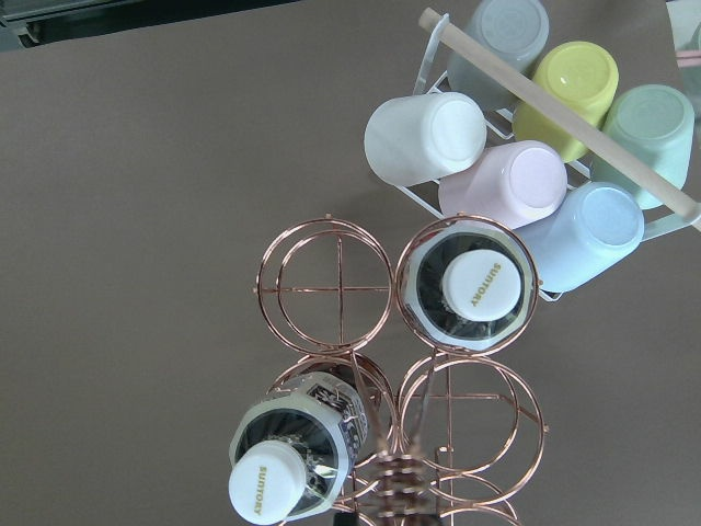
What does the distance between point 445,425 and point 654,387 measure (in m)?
0.22

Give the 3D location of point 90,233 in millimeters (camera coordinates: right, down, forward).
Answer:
(-282, -35, 551)

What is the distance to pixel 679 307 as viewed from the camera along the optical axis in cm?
53.2

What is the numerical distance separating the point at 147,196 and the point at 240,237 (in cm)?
11.2

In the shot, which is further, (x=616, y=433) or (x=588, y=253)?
(x=616, y=433)

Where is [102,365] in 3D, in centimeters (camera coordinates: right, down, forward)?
(-26.0, 10.4, 53.2)

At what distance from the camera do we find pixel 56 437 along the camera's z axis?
20.55 inches

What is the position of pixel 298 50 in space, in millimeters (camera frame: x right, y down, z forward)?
(-59, -243, 576)

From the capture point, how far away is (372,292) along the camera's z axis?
0.54 meters

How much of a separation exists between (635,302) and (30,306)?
639 millimetres

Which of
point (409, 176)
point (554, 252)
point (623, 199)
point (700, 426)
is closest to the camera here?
point (623, 199)

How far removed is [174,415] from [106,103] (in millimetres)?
352

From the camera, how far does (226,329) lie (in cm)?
53.6

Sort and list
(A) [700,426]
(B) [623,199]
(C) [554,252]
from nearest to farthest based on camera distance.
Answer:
1. (B) [623,199]
2. (C) [554,252]
3. (A) [700,426]

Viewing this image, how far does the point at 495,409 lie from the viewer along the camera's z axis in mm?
521

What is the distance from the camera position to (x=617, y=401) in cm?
52.0

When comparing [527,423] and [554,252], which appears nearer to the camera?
[554,252]

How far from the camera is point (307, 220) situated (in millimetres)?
547

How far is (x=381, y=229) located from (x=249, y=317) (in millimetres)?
169

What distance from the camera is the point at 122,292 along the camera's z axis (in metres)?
0.54

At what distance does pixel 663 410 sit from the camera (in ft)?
1.70

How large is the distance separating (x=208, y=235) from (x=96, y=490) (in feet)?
0.93
